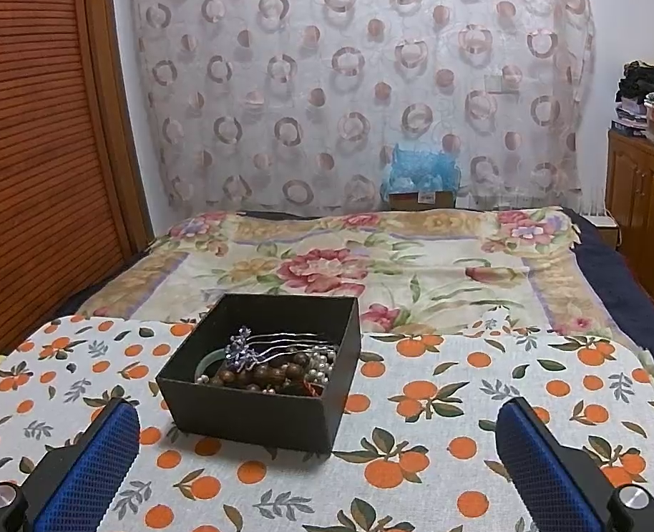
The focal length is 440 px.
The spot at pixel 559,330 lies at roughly 2.7 feet from the camera.
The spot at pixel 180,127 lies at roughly 7.2 feet from the camera.
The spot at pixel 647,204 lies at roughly 5.0 feet from the camera.
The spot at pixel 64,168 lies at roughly 3.6 feet from the camera.
